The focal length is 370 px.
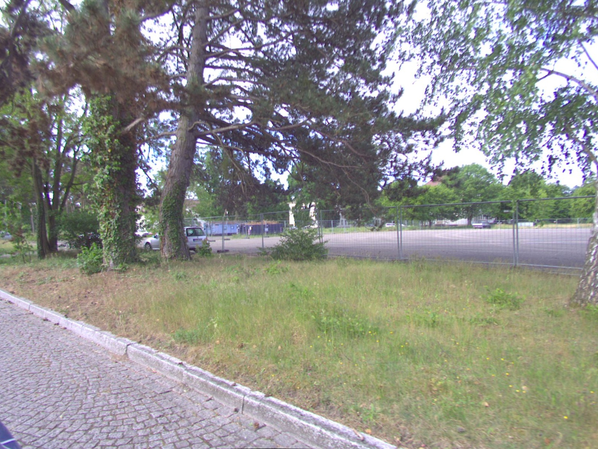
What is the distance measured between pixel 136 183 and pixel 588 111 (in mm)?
9635

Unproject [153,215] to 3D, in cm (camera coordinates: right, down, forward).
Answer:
(-715, -42, 1788)

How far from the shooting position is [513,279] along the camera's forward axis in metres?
7.84

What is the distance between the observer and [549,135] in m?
6.26

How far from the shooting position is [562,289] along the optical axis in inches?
259

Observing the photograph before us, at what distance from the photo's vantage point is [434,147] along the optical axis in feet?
29.3

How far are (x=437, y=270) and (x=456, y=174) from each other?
7.97 feet

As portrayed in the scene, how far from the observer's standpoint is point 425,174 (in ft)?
33.5

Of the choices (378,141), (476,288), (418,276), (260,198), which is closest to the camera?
(476,288)

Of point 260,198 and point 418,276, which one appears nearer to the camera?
point 418,276

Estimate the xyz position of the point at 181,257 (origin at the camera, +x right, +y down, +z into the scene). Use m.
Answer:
(-3.69, 1.02, 11.45)

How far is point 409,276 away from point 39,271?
10970 mm

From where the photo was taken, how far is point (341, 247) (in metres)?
25.5

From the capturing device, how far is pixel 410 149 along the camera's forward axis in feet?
29.1

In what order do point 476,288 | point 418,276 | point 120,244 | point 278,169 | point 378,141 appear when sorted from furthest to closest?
point 278,169
point 378,141
point 120,244
point 418,276
point 476,288

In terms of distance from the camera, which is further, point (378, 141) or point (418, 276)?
point (378, 141)

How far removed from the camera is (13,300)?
7.68 metres

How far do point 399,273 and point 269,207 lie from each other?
12.0 meters

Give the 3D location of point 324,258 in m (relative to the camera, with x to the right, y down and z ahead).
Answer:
(0.91, 1.20, 13.76)

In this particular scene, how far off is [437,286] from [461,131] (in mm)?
3131

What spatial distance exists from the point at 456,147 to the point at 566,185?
2.04 m

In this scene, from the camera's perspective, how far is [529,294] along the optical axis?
6.47 m

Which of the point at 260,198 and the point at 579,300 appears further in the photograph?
the point at 260,198
